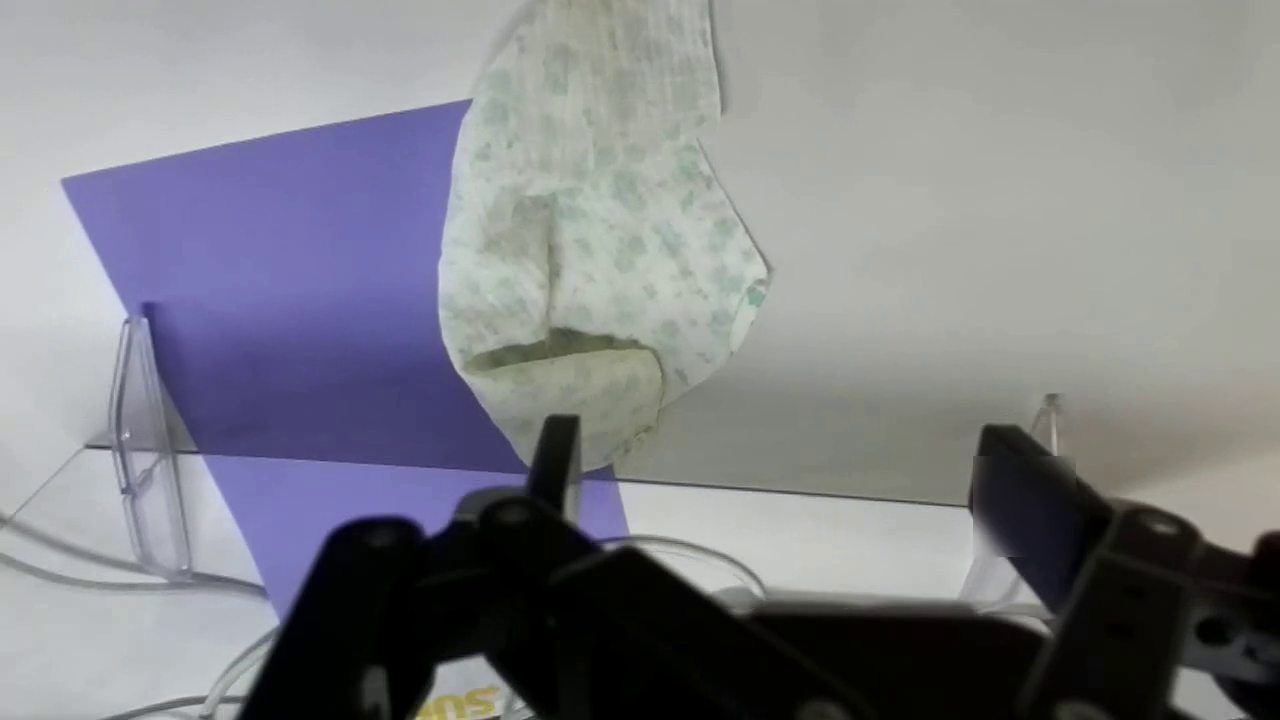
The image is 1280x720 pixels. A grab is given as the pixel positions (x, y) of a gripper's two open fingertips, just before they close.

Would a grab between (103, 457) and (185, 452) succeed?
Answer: Yes

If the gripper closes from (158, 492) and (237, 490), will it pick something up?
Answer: No

